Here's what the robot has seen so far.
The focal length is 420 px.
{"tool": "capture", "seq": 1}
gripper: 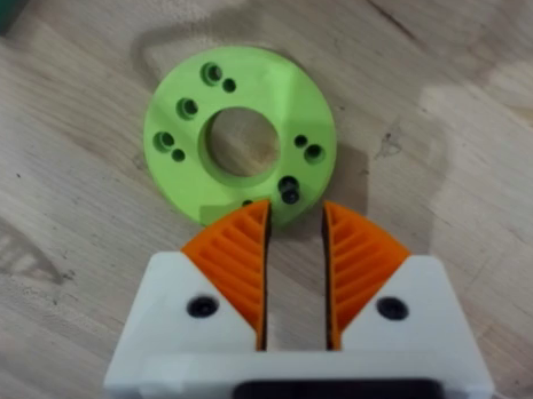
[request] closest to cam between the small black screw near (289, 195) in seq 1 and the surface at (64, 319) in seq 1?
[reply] small black screw near (289, 195) in seq 1
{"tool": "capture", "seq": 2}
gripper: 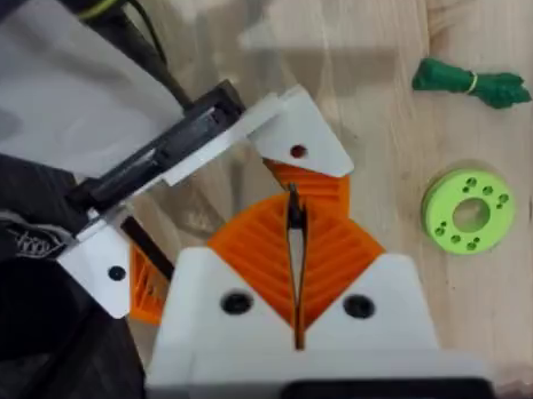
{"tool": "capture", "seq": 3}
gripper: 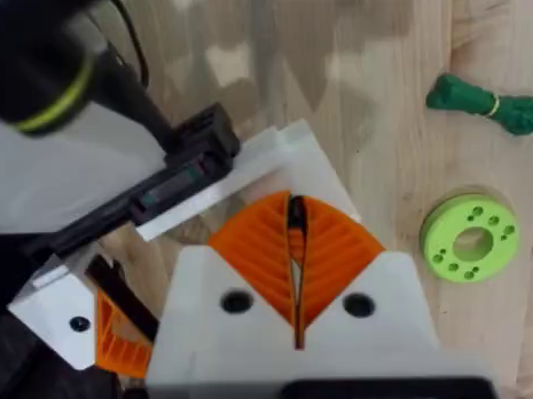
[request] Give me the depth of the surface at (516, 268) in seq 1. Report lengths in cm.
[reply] 22.8
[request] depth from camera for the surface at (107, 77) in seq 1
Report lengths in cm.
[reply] 20.5
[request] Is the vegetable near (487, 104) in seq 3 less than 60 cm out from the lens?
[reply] Yes
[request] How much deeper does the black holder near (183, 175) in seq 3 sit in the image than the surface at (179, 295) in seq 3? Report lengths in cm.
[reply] 2.9
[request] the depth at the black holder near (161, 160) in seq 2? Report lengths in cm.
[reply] 21.0
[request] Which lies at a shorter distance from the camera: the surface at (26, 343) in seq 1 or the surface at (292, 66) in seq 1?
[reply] surface at (292, 66) in seq 1
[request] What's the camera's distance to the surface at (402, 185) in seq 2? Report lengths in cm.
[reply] 41.8
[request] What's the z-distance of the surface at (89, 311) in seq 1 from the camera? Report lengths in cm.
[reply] 25.4
